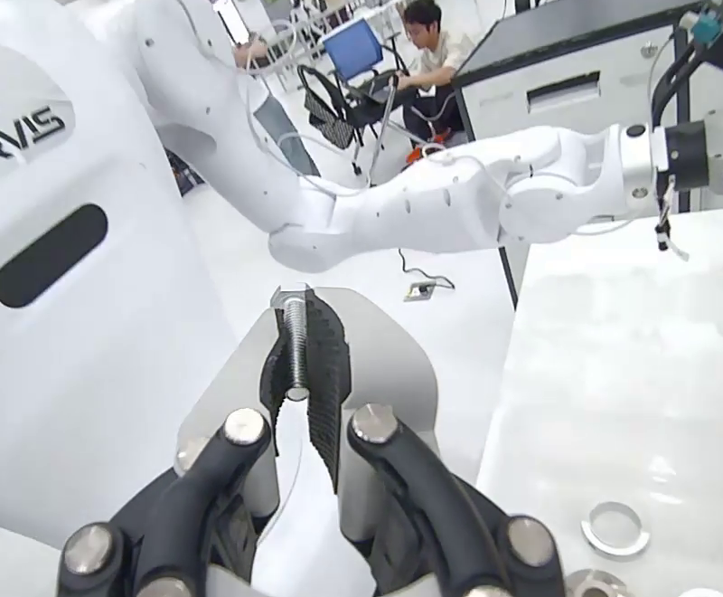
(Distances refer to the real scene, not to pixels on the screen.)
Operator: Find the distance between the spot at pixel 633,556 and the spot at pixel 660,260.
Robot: About 37.0 cm apart.
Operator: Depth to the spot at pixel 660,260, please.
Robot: 55.1 cm or so.
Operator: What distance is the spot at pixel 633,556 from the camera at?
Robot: Somewhere near 32.9 cm.
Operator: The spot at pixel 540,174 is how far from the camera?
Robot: Somewhere near 39.9 cm.
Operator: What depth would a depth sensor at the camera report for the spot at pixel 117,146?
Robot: 23.6 cm.
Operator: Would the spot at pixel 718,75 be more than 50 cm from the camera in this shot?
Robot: Yep
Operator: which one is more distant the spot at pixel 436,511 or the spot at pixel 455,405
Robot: I'd go with the spot at pixel 455,405.
